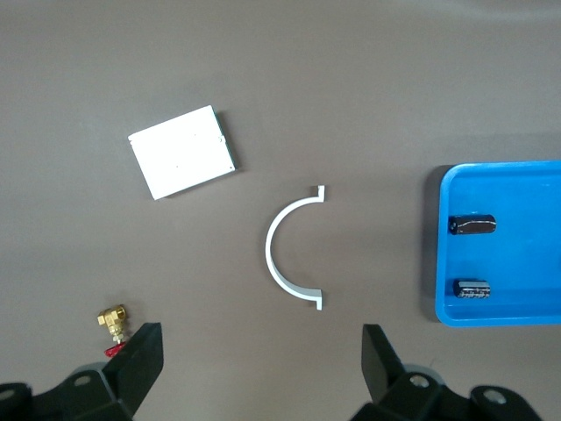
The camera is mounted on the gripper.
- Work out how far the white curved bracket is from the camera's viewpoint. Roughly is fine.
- about 0.55 m
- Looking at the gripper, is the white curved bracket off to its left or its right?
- right
